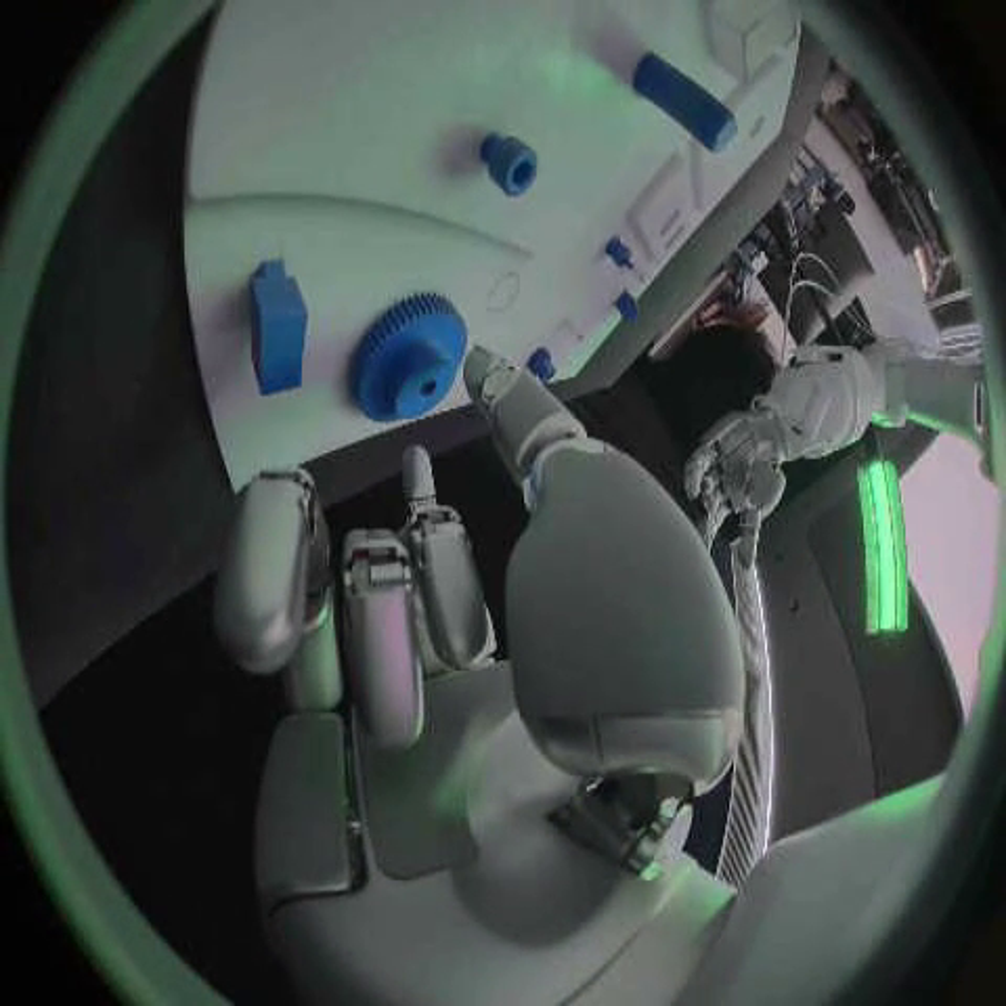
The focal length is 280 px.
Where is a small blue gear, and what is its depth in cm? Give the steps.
Pixel: (407, 361)
Endpoints: (361, 407), (456, 312)
Size in pixels = sqrt((456 - 361)**2 + (407 - 312)**2) = 134 px
True size ~ 5.5 cm
Depth = focal length * true size / size in pixels = 280 * 5.5 / 134 = 11.5 cm
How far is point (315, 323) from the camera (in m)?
0.080
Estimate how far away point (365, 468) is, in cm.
19.0
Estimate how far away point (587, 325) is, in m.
0.260
